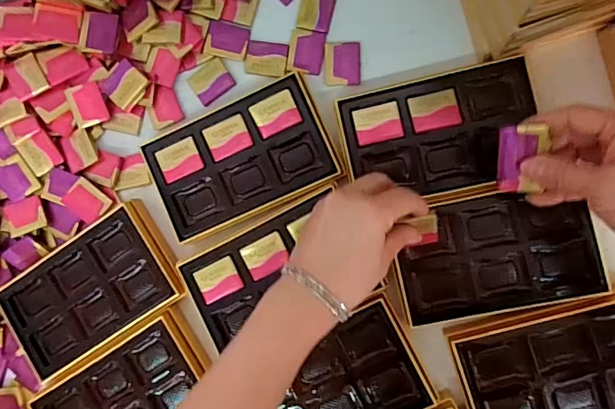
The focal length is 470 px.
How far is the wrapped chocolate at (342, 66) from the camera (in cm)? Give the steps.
Edges: (343, 42), (343, 85)
Actual size: about 4.1 cm
Size in pixels = 85 - 42 = 43 px
Distance from the camera = focal length * actual size / size in pixels = 470 * 4.1 / 43 = 44.8 cm
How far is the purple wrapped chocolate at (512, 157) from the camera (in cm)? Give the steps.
Edges: (523, 123), (523, 192)
Actual size: about 4.7 cm
Size in pixels = 192 - 123 = 69 px
Distance from the camera = focal length * actual size / size in pixels = 470 * 4.7 / 69 = 32.0 cm
